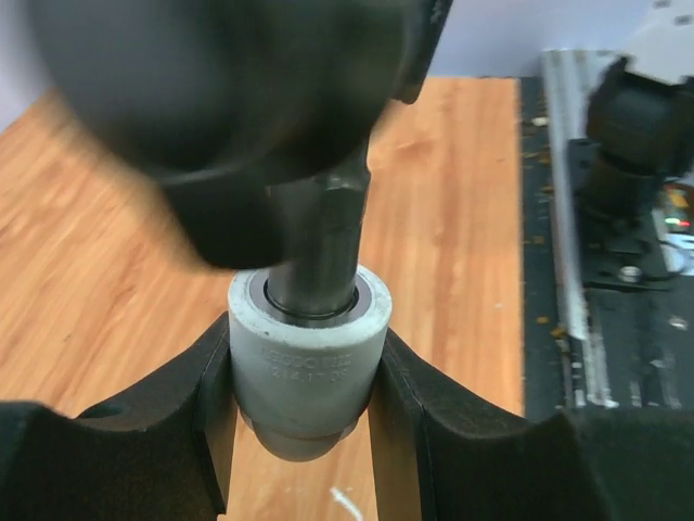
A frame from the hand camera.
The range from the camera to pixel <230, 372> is 121 millimetres.
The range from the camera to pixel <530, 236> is 473 millimetres.
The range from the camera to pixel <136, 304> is 430 millimetres.
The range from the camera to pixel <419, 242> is 458 millimetres.
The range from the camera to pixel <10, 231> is 509 millimetres.
